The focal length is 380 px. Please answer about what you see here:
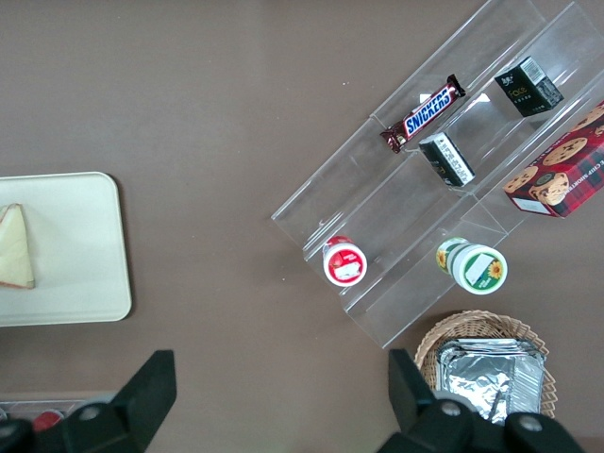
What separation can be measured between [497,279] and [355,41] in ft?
1.34

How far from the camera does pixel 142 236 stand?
629 millimetres

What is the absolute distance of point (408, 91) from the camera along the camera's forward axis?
0.59 meters

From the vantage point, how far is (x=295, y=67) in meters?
0.59

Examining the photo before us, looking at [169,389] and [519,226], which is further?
[519,226]

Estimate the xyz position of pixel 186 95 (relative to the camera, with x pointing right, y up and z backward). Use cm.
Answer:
(-19.2, 20.3, -59.5)

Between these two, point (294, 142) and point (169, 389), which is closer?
point (169, 389)

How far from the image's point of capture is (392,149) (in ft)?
1.90

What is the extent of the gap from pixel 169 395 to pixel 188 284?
531mm

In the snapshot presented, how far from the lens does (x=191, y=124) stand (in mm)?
601

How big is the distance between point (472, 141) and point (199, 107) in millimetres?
438

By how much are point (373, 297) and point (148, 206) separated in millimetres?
398

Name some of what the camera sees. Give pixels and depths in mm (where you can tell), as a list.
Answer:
- tray (75,255): 634 mm
- sandwich (14,248)

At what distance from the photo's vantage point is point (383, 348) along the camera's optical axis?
0.66 meters

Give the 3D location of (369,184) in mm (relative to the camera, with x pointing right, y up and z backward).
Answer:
(101, 64, -614)

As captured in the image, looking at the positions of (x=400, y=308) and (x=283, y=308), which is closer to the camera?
(x=400, y=308)

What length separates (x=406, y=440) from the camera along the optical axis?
0.287 feet

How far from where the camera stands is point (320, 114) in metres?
0.60
